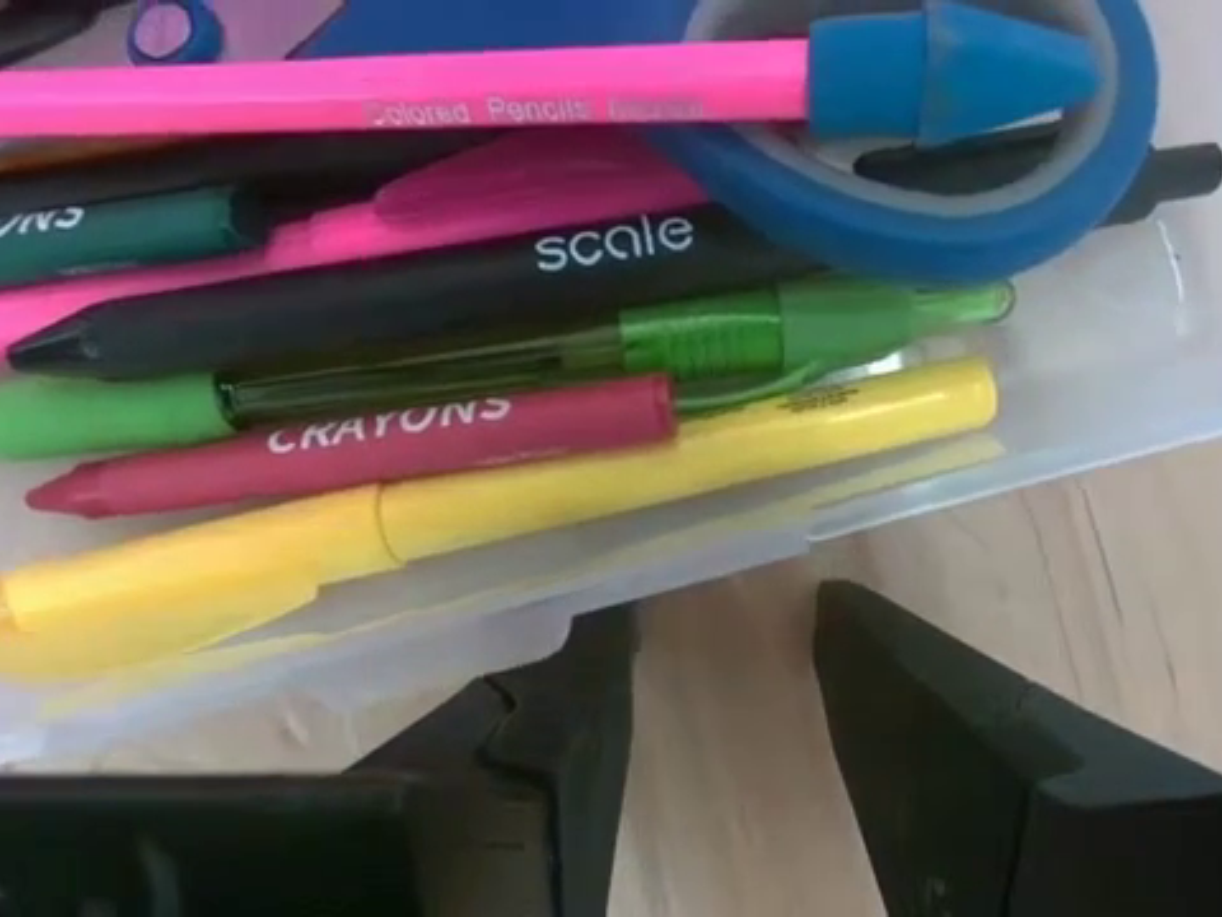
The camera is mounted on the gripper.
Question: The green pen at <599, 360> is how far from the camera (cm)?
Answer: about 9.6 centimetres

Question: Length of the straight line joining the green pen at <599, 360> and the maroon crayon at <370, 444> (cm)?
Answer: about 2.8 centimetres

Question: Work out which of the pink pencil and the yellow pen at <472, 520> is closer to the camera.
Answer: the pink pencil

Question: How far does the maroon crayon extend at its longest (cm)?
Answer: about 7.8 centimetres

